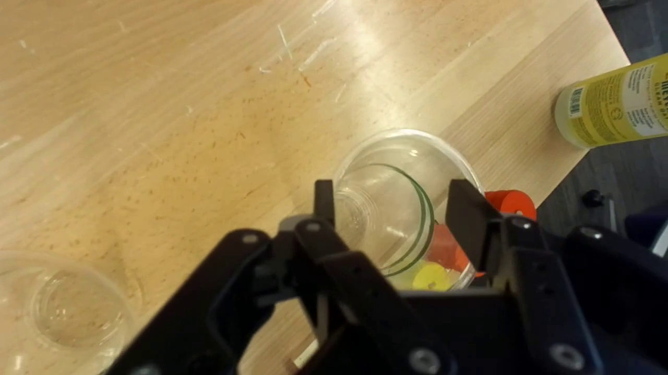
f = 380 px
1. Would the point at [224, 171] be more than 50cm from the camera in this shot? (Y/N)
N.
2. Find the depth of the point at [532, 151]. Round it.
39cm.
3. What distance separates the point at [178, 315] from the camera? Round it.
8cm.
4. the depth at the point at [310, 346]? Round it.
30cm.
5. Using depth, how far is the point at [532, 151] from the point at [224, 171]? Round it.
30cm.
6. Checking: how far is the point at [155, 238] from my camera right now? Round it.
27cm.
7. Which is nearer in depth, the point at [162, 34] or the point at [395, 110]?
The point at [162, 34].
